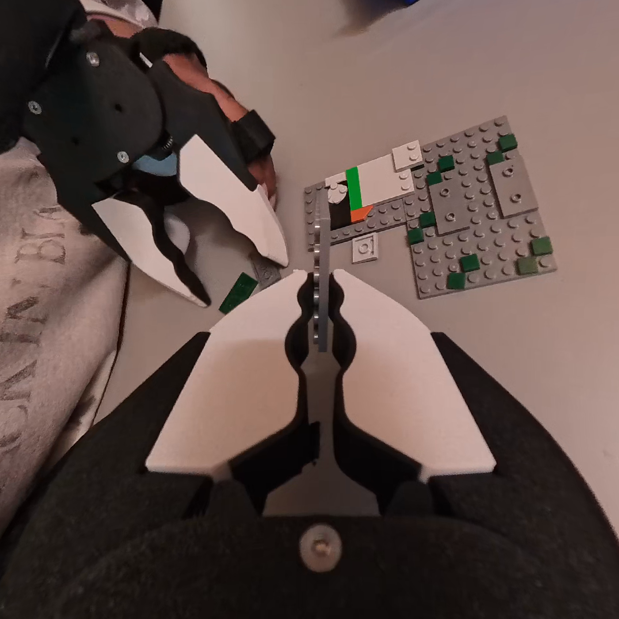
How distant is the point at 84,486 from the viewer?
63 mm

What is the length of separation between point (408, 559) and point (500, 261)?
0.161m

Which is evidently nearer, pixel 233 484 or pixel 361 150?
pixel 233 484

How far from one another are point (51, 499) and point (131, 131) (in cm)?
17.4

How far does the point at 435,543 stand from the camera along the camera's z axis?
0.050 metres

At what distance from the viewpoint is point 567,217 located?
16.7 centimetres

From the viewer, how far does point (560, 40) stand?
19.2cm

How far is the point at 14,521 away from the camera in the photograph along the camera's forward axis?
0.268m

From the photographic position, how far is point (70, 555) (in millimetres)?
55

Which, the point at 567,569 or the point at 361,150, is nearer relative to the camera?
the point at 567,569

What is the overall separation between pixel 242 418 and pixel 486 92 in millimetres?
235

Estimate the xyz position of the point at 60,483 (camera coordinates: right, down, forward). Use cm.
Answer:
(-4.2, 2.9, 6.4)

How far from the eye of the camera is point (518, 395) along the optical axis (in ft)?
0.520

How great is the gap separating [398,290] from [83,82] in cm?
18.5

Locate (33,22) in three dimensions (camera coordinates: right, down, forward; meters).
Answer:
(-0.102, -0.107, 0.132)

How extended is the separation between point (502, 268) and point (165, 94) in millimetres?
186

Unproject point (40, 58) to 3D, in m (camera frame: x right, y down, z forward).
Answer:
(-0.098, -0.092, 0.131)

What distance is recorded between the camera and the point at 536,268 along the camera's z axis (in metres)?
0.163

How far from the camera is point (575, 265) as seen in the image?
0.528 ft

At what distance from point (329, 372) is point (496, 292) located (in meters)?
0.098
